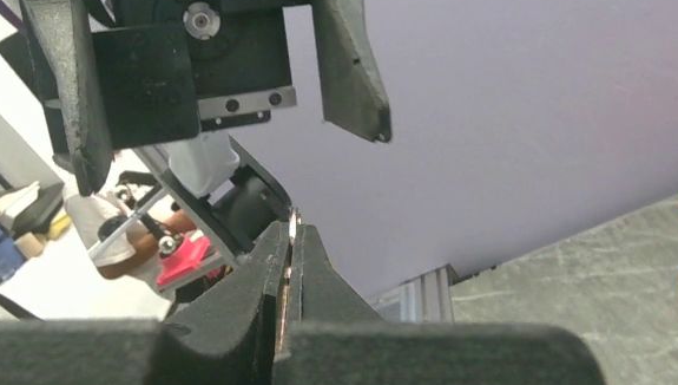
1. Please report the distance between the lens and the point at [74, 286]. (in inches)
109.9
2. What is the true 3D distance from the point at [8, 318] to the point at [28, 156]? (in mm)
998
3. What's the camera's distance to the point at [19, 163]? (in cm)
295.3
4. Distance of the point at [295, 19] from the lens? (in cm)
71.7
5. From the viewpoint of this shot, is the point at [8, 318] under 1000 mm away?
No.
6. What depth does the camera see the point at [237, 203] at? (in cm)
55.5
